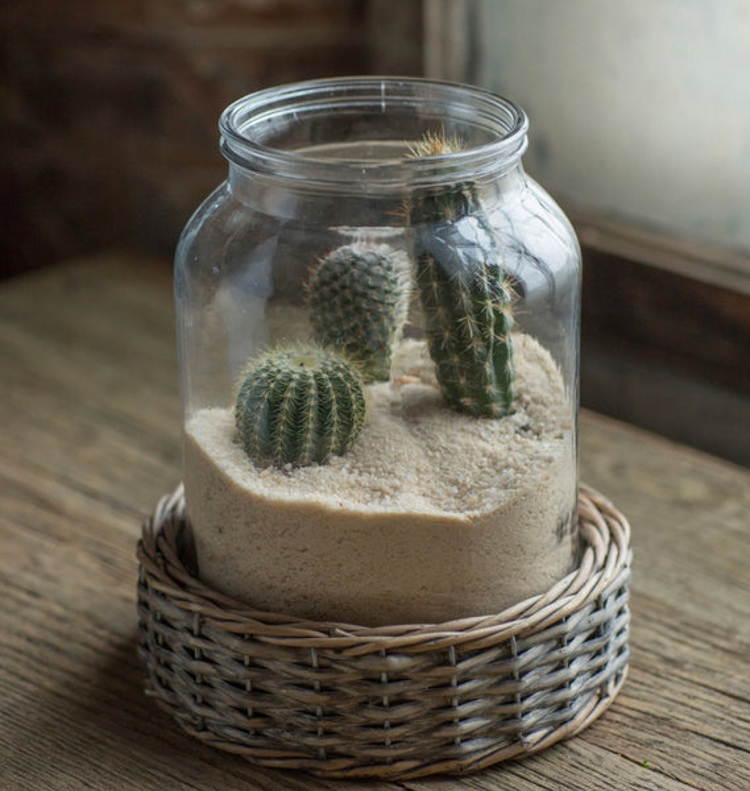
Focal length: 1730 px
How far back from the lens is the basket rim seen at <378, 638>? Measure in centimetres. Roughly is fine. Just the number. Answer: 74
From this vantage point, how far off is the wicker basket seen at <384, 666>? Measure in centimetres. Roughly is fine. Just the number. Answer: 74
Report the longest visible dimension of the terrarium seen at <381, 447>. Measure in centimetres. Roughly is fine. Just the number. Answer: 31
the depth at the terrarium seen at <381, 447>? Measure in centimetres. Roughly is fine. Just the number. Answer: 77
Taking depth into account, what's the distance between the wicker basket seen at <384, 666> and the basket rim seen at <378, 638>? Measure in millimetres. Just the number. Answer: 13
